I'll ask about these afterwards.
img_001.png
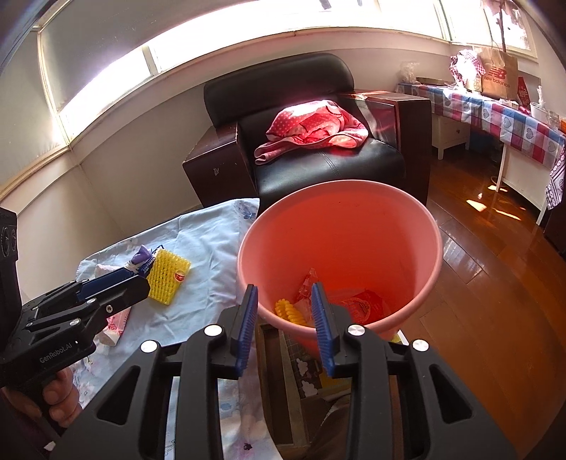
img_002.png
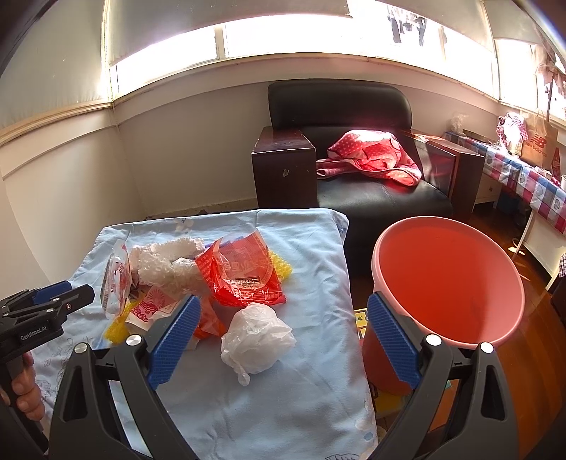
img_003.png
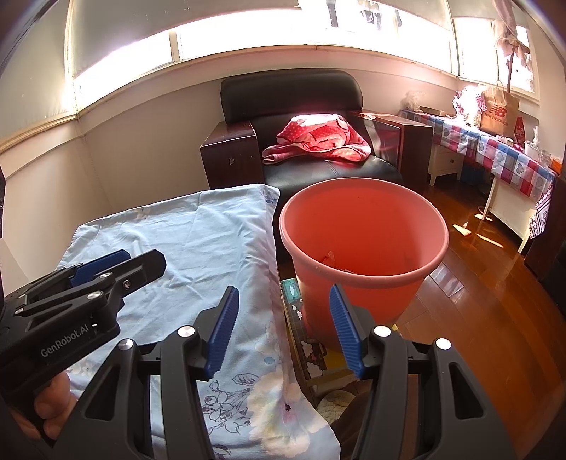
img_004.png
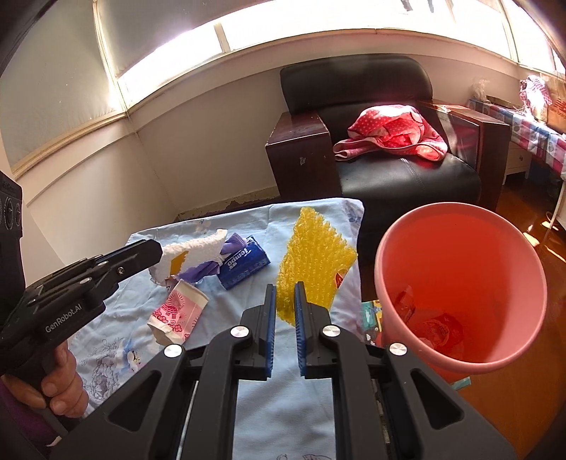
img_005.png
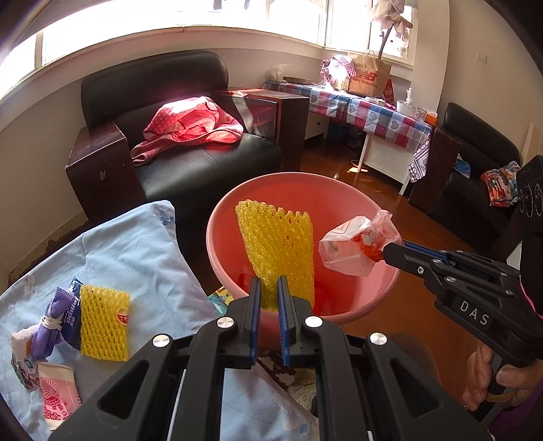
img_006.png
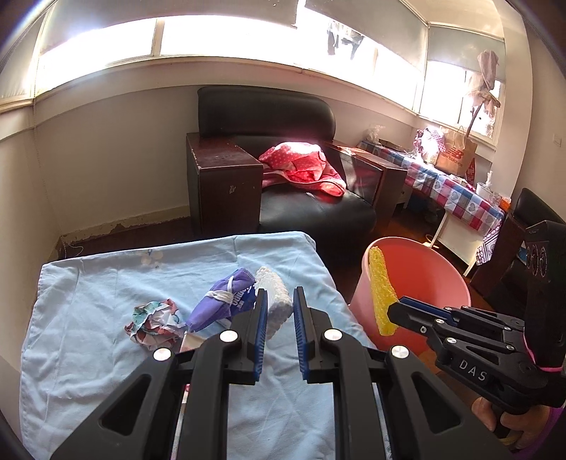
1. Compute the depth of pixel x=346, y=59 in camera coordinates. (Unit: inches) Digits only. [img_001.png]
40.7
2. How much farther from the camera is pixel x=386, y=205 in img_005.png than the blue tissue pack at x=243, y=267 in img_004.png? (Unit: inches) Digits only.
33.7
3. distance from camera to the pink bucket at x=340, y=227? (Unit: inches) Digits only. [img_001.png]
12.9
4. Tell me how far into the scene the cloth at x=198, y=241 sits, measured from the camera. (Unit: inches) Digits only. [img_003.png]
13.0
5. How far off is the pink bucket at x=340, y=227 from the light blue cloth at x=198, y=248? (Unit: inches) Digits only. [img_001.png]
9.1
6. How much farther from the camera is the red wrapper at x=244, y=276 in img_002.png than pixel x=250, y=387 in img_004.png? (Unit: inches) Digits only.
2.2
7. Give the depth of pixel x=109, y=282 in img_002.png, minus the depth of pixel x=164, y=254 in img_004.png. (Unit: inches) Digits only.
1.4
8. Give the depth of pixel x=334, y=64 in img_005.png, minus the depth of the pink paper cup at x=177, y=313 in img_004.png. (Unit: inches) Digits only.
36.9
